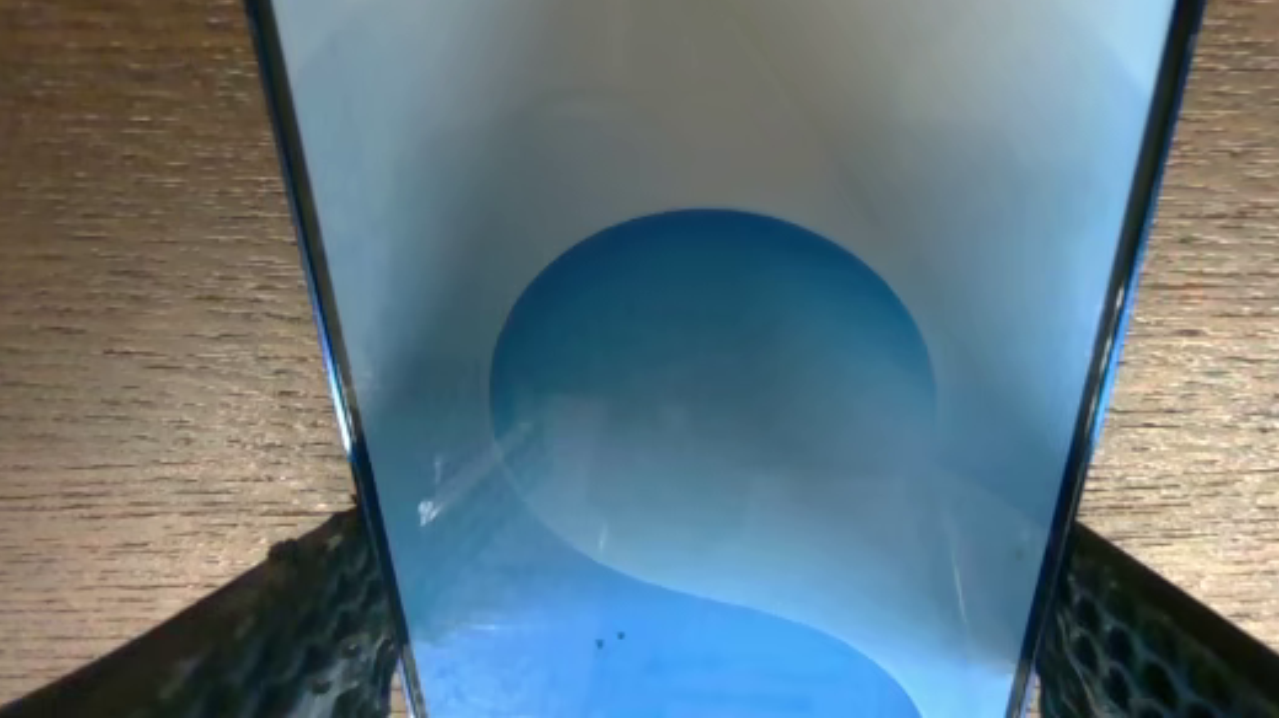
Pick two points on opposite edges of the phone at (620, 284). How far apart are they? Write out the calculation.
True size ≈ 7.7 cm
Edge pixels: (311, 284), (1132, 284)
Size in pixels = 1132 - 311 = 821 px
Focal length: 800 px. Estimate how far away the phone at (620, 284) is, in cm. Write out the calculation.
Depth = focal length · true size / size in pixels = 800 · 7.7 / 821 = 7.5 cm
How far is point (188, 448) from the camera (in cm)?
9.7
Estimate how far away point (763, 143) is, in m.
0.069
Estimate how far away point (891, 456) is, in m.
0.081
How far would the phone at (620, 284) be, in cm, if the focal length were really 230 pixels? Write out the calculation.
Depth = focal length · true size / size in pixels = 230 · 7.7 / 821 = 2.2 cm
